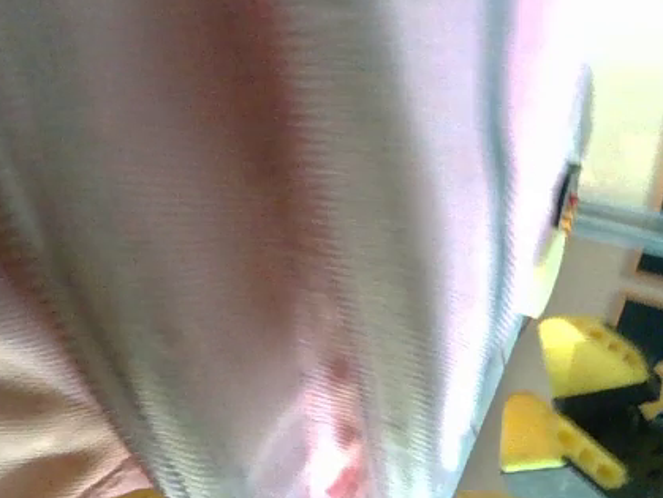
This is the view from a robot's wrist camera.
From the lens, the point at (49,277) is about 3.2 inches away.
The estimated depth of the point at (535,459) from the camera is 11.7 inches.
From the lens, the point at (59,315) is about 3.2 inches away.
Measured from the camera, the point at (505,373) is 34.7 inches away.
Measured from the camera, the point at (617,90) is 29.1 inches away.
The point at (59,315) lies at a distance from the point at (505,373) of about 34.0 inches.
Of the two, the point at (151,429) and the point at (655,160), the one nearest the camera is the point at (151,429).
